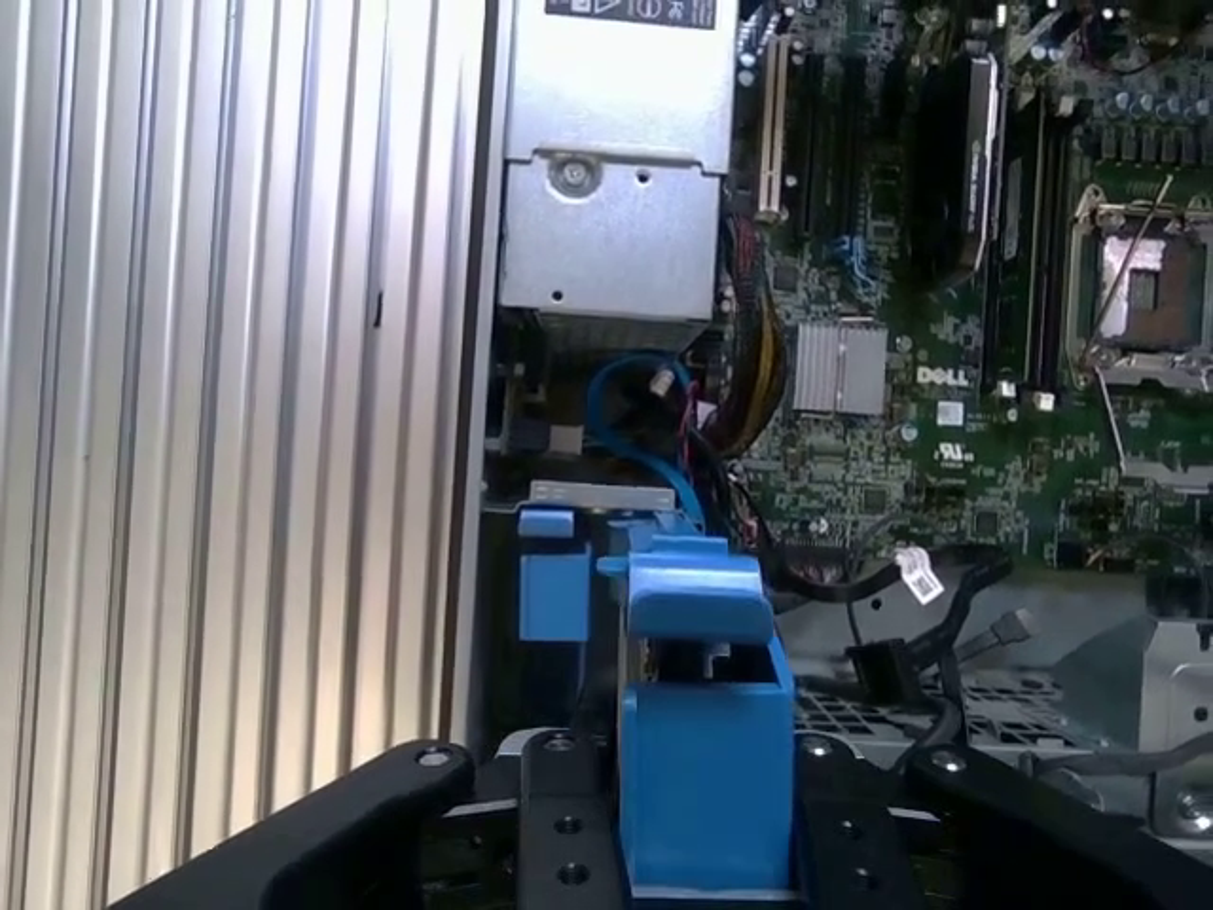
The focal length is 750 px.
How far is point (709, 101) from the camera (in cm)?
21.8
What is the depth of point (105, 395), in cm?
38.0
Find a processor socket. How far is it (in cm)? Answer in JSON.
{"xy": [1155, 285], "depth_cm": 37.1}
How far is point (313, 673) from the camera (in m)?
0.39
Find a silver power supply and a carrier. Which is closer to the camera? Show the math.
Silver power supply: at (616, 211), depth ≈ 21.8 cm
Carrier: at (702, 728), depth ≈ 10.1 cm
Compare the depths: 10.1 < 21.8
Closer to the camera: carrier
